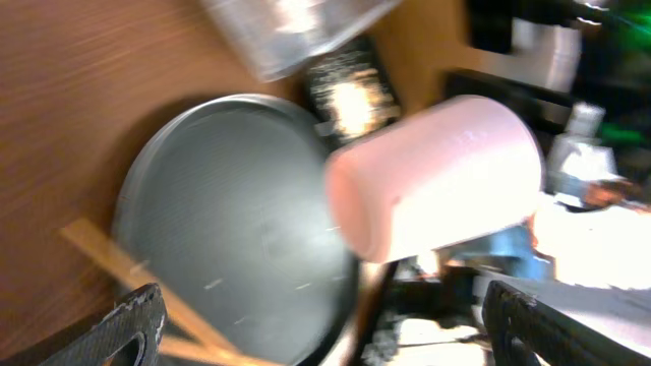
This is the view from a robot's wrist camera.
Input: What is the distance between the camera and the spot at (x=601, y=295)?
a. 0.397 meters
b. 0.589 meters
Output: a.
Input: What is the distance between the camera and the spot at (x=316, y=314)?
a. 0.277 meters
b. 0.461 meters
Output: b.
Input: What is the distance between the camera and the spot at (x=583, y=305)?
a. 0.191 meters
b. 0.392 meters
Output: b.
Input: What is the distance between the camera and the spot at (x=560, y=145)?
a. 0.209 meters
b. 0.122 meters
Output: a.
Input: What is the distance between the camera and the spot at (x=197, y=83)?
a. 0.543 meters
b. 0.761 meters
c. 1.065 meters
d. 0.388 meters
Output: d.
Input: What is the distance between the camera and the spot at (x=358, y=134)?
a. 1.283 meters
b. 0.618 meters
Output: b.
